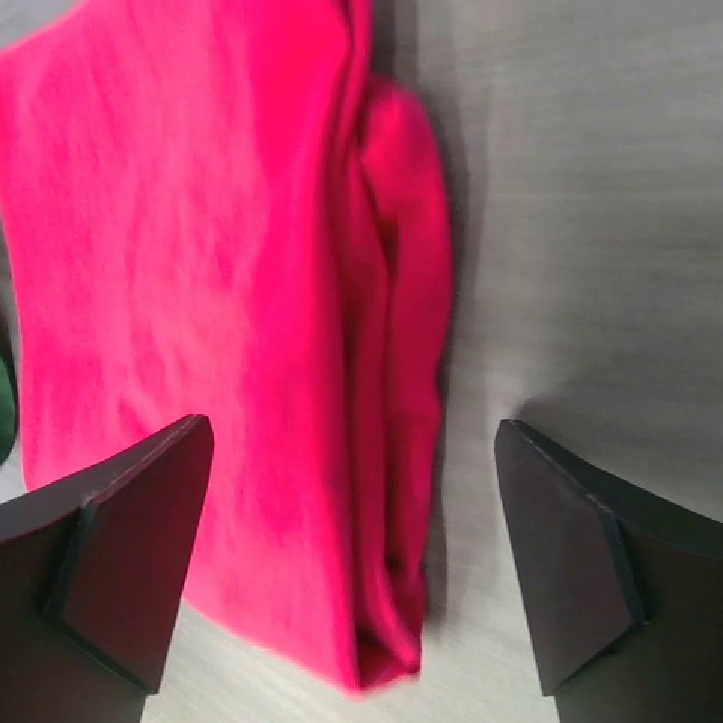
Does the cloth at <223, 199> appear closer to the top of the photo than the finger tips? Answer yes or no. Yes.
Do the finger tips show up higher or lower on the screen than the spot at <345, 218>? Lower.
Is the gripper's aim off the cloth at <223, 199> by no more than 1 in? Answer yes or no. No.
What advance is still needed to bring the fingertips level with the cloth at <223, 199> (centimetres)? 5.8 cm.
